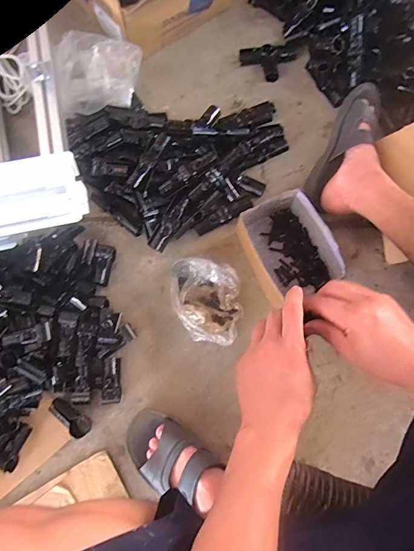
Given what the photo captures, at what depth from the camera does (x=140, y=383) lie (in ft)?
2.307

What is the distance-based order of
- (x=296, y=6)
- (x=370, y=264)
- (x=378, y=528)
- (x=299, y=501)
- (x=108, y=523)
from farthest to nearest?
(x=296, y=6) > (x=370, y=264) > (x=299, y=501) > (x=378, y=528) > (x=108, y=523)

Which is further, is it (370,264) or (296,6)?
(296,6)

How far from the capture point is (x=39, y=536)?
0.963 ft

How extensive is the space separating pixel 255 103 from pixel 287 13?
260mm

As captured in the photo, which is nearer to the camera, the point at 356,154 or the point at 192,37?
the point at 356,154

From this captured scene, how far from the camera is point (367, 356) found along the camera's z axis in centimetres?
38.7

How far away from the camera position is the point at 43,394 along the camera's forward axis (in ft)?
2.229

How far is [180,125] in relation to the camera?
0.838 m

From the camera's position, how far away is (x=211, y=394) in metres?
0.700

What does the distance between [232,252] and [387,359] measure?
0.434 metres

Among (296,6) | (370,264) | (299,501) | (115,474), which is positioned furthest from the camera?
(296,6)

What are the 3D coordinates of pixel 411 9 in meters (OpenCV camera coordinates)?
(0.452, -0.587, 0.818)

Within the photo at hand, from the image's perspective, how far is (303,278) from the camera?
2.440 feet

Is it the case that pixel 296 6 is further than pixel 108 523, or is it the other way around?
pixel 296 6

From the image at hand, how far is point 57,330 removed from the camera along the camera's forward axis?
66.9 cm

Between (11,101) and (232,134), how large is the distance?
1.784 ft

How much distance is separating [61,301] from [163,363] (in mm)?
231

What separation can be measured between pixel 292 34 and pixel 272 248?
0.579 meters

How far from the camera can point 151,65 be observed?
926 mm

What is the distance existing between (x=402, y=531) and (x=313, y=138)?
737mm

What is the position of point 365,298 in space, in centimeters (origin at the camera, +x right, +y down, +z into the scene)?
(16.9, 2.5, 39.4)

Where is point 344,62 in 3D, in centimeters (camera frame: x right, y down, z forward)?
(29.6, -46.1, 80.2)
